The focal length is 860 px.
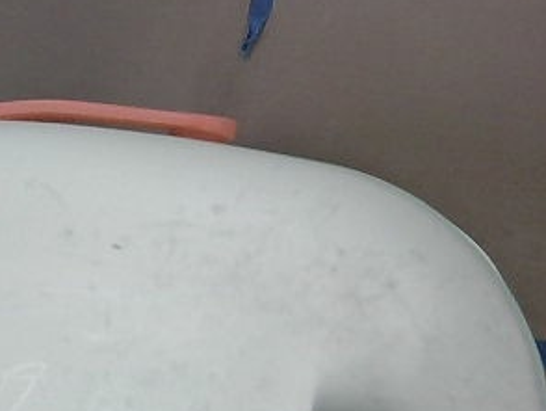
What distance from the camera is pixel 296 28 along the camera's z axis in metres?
0.36

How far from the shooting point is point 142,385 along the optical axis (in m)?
0.17

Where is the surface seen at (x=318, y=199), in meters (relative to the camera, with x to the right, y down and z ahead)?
(0.009, -0.001, 0.174)

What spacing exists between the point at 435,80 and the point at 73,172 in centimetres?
20.1

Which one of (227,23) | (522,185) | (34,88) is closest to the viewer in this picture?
(522,185)

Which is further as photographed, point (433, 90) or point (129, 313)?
point (433, 90)

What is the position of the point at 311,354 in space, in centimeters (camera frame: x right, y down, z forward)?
(0.7, 2.8, 16.6)

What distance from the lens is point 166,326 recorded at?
17.2cm

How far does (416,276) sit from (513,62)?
0.650 feet

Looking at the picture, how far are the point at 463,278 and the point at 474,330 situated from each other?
1.0 centimetres

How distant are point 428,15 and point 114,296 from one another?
22.0cm

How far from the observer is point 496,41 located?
1.122ft

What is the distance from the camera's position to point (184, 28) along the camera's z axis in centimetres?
37.8

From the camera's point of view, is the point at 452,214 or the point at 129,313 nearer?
the point at 129,313

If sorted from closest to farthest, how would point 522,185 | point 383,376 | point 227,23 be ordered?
point 383,376, point 522,185, point 227,23

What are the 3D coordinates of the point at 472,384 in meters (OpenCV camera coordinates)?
(0.038, 0.034, 0.168)

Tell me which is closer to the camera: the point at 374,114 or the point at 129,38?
the point at 374,114

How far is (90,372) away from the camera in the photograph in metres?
0.17

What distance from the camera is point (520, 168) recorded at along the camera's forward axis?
0.34 metres

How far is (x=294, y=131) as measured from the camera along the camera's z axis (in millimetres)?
363

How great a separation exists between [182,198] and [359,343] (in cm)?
4.5

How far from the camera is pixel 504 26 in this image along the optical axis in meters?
0.34

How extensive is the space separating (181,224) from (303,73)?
0.20 metres
